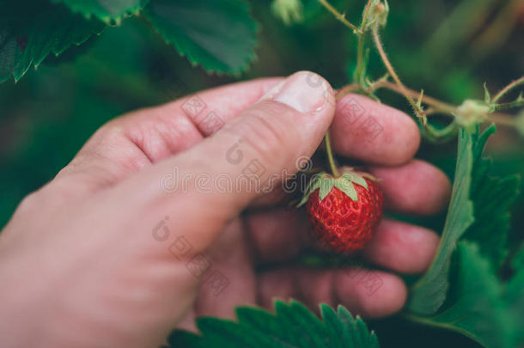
Report the depth value at the red strawberry. Roughly is fine. Spell it out.

one hundred sixty-six millimetres

how long is the thing, the strawberry calyx
Roughly is fine. Spell it out.

twenty millimetres

the red strawberry how wide
Roughly is fine. Spell it out.

twenty-one millimetres

i need the depth for the green leaf located at (x=450, y=234)
Roughly is fine. Spell it out.

one hundred fifty-eight millimetres

